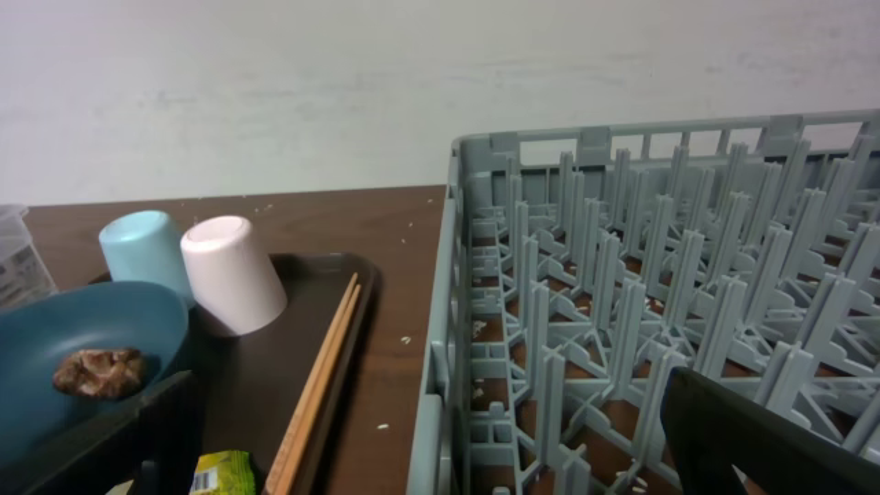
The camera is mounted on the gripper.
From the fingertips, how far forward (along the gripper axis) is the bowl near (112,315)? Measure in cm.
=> 23.8cm
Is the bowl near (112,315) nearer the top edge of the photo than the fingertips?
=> yes
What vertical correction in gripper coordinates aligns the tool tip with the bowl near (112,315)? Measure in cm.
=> down by 13.5cm
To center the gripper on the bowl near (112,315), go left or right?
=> left
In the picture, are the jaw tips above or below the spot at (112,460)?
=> above
